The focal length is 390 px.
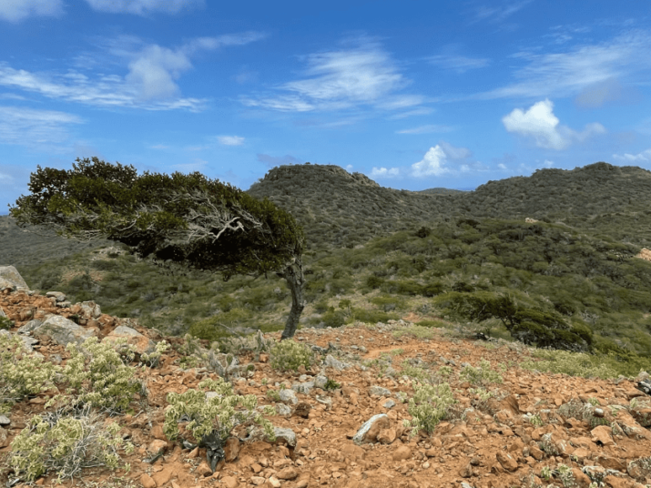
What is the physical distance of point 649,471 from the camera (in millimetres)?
3930

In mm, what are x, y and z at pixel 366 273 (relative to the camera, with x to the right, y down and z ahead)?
(3473, 2472, 32528)

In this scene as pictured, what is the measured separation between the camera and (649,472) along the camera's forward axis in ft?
12.9

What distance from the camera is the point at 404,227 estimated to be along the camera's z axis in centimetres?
5866

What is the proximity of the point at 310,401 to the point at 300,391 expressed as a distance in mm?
496

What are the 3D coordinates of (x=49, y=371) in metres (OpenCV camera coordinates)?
(-3.79, 1.75, 5.50)

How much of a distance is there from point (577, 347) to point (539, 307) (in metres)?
8.24

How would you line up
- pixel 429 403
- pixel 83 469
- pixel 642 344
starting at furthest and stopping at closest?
pixel 642 344 → pixel 429 403 → pixel 83 469

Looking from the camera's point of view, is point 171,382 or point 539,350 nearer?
point 171,382

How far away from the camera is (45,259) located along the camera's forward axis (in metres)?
49.3

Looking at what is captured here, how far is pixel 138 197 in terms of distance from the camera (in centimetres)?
1104

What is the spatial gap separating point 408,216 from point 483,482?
67.5 meters

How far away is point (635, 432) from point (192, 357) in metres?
7.49

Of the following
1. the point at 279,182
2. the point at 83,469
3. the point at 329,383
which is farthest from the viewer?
the point at 279,182

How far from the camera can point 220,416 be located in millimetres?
4649

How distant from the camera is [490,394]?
259 inches

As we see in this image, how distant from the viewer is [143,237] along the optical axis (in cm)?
1126

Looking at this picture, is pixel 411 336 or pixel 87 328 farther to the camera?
pixel 411 336

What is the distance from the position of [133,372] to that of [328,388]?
3.55 meters

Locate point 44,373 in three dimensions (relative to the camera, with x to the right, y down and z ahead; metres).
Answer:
(-3.72, 1.72, 5.30)

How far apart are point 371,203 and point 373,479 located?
68626 millimetres

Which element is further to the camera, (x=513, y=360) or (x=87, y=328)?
(x=513, y=360)

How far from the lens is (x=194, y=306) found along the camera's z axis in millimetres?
29036
